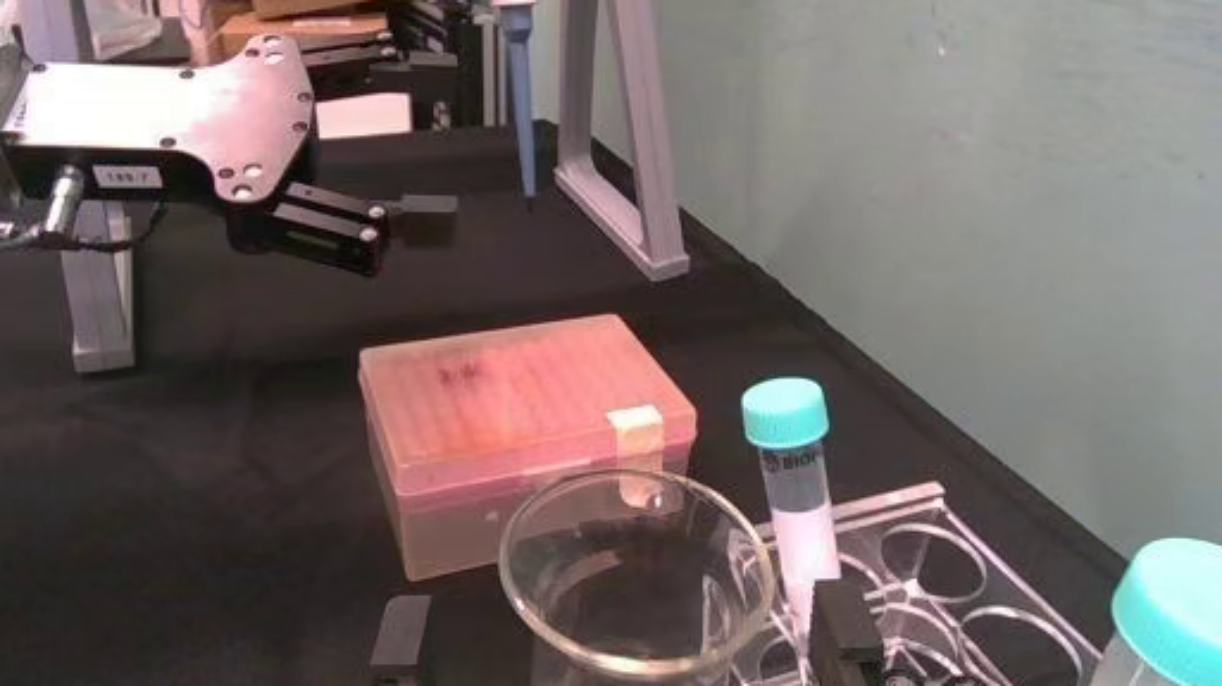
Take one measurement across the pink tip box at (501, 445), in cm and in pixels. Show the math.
True size ≈ 12.1 cm
Edges: (376, 466), (694, 413)
Apparent size = sqrt((694 - 376)^2 + (466 - 413)^2) = 322 px
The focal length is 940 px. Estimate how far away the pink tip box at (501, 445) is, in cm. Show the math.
Distance from the camera = focal length * true size / apparent size = 940 * 12.1 / 322 = 35.3 cm
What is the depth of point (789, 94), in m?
0.985
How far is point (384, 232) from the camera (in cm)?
31.0
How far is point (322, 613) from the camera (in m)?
0.330
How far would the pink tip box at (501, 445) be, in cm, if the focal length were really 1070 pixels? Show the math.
Distance from the camera = focal length * true size / apparent size = 1070 * 12.1 / 322 = 40.2 cm
